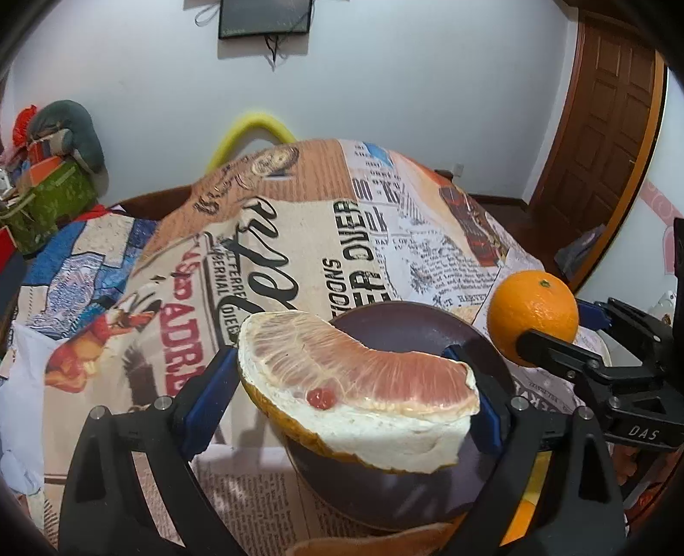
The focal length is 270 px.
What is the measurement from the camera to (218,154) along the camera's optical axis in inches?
43.65

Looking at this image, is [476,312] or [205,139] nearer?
[476,312]

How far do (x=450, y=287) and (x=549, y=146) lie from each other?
7.068 ft

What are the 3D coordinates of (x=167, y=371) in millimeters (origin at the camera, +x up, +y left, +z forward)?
(-79, 146, 177)

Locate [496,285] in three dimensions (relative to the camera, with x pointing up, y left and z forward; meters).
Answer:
(-0.011, -0.204, 0.308)

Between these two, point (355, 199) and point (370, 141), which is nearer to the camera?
point (355, 199)

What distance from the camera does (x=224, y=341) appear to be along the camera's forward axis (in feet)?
0.72

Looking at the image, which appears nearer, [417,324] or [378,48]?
[417,324]

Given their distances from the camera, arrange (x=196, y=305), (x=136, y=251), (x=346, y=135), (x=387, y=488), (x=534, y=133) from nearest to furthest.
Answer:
(x=387, y=488) → (x=196, y=305) → (x=136, y=251) → (x=346, y=135) → (x=534, y=133)

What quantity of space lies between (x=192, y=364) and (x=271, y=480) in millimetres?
115

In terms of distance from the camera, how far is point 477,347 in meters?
0.21

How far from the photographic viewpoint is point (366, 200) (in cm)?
42.3

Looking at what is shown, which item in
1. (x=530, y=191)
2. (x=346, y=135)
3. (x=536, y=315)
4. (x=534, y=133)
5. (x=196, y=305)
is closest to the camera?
(x=536, y=315)

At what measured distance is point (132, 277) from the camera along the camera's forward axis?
339mm

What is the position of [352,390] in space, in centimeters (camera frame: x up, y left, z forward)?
(-3.4, -0.3, 7.6)

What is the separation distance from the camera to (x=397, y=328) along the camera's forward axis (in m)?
0.23

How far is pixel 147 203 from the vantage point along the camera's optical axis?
610mm

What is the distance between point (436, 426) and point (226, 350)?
87mm

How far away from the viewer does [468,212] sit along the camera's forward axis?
18.72 inches

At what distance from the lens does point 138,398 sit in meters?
0.15

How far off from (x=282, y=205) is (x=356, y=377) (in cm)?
34.5

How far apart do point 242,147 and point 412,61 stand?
3.225 feet

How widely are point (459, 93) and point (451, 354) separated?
5.416 feet
